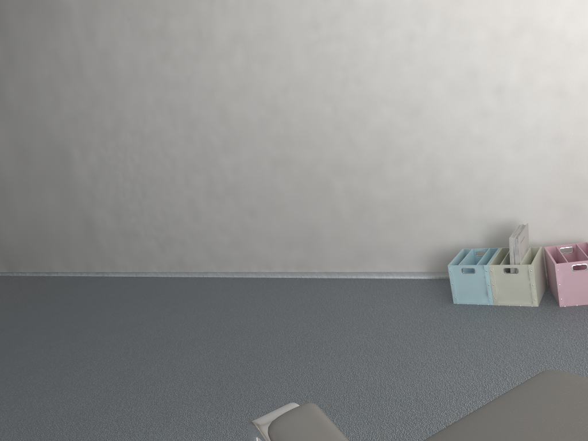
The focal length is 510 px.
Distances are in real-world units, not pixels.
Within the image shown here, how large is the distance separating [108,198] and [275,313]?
7.19ft

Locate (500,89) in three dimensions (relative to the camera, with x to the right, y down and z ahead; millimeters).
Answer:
(959, -610, 2366)

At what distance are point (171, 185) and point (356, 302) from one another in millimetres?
1807

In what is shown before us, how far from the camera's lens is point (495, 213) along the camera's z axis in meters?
2.54

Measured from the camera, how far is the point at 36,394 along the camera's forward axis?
2429 millimetres

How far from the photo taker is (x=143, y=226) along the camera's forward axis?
4.12 meters

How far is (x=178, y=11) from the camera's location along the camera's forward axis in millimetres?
3299

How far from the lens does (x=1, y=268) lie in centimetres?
576

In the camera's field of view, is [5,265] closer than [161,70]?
No

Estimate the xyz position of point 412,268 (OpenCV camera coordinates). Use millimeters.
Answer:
(671, 271, 2880)

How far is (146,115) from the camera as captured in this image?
147 inches

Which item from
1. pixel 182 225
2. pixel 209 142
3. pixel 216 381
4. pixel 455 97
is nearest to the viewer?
pixel 216 381

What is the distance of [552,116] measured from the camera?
7.48 ft

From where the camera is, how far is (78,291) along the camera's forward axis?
167 inches

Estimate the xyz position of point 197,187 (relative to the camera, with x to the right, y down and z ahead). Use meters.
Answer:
(-0.69, -0.24, 3.65)

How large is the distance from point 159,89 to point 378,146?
1707 mm

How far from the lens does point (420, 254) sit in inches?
111

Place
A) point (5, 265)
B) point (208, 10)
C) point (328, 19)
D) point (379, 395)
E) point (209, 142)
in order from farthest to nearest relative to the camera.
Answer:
1. point (5, 265)
2. point (209, 142)
3. point (208, 10)
4. point (328, 19)
5. point (379, 395)

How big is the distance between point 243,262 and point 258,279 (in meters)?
0.20

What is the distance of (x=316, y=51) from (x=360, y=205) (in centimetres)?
90

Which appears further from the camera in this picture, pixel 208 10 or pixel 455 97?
pixel 208 10

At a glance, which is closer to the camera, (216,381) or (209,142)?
(216,381)

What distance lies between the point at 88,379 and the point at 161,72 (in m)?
2.09
